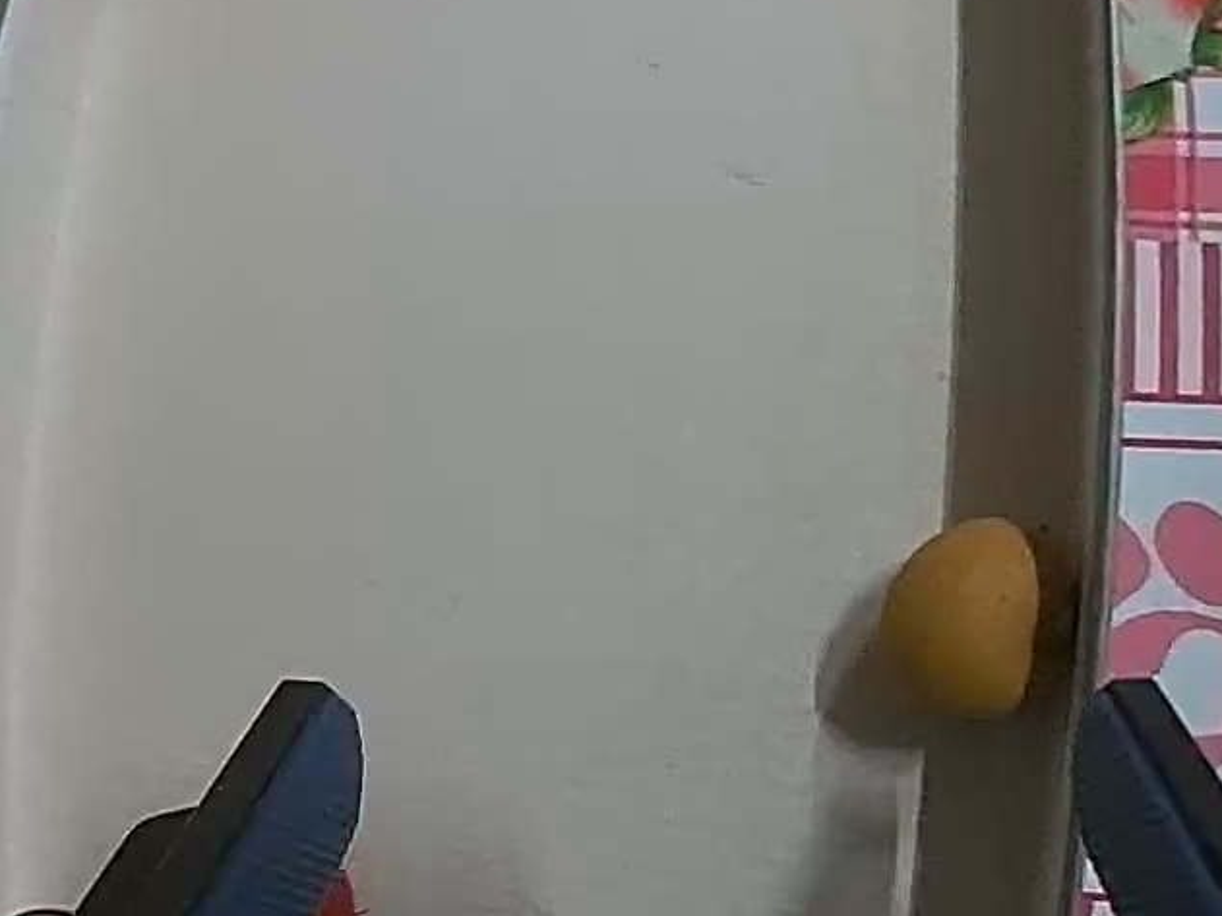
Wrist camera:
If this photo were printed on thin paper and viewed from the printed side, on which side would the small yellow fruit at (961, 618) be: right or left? right
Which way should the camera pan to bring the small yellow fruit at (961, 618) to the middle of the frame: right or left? right
